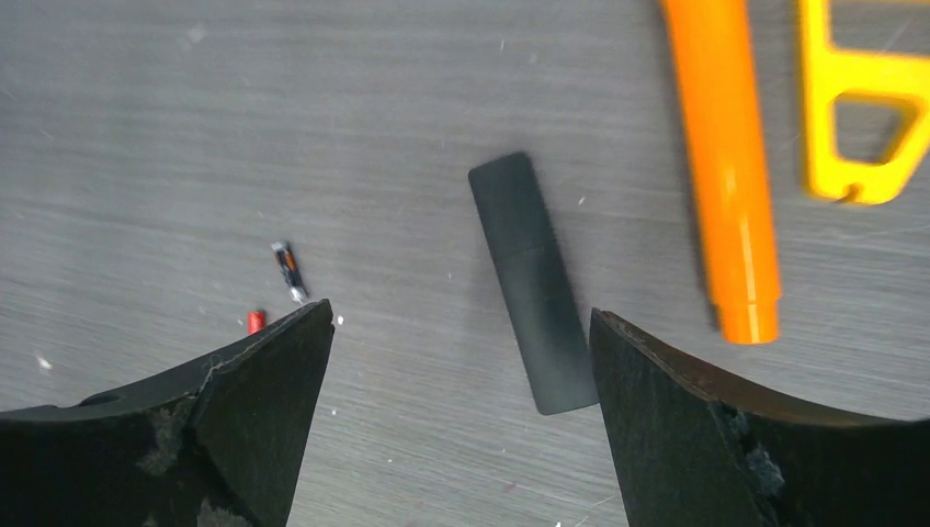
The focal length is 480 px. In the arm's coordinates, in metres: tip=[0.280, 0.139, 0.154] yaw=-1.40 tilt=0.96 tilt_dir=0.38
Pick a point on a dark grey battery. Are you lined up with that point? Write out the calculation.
Dark grey battery: pixel (505, 189)
Where the gripper would land if it went straight down: (526, 304)
Error right in the picture ≈ -0.013 m
Error up in the picture ≈ 0.068 m
Picture right, in the arm's axes = (cos(yaw), sin(yaw)) = (cos(-1.40), sin(-1.40)) = (0.170, -0.985)
Picture up, in the arm's axes = (-sin(yaw), cos(yaw)) = (0.985, 0.170)
Move = error right × picture right + error up × picture up = -0.013 × (0.170, -0.985) + 0.068 × (0.985, 0.170) = (0.065, 0.024) m
Target = tip + move = (0.280, 0.139) + (0.065, 0.024) = (0.345, 0.163) m
Distance to move = √(0.065² + 0.024²) = 0.069 m
Lined up (within 0.02 m)? 0.069 ≥ 0.02, so no
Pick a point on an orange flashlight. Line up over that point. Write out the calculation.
Orange flashlight: pixel (709, 24)
Where the gripper would land if it went straight down: (526, 304)
Error right in the picture ≈ 0.093 m
Error up in the picture ≈ 0.136 m
Picture right, in the arm's axes = (cos(yaw), sin(yaw)) = (cos(-1.40), sin(-1.40)) = (0.170, -0.985)
Picture up, in the arm's axes = (-sin(yaw), cos(yaw)) = (0.985, 0.170)
Move = error right × picture right + error up × picture up = 0.093 × (0.170, -0.985) + 0.136 × (0.985, 0.170) = (0.150, -0.068) m
Target = tip + move = (0.280, 0.139) + (0.150, -0.068) = (0.430, 0.071) m
Distance to move = √(0.150² + (-0.068)²) = 0.165 m
Lined up before moving (within 0.02 m)? 0.165 ≥ 0.02, so no
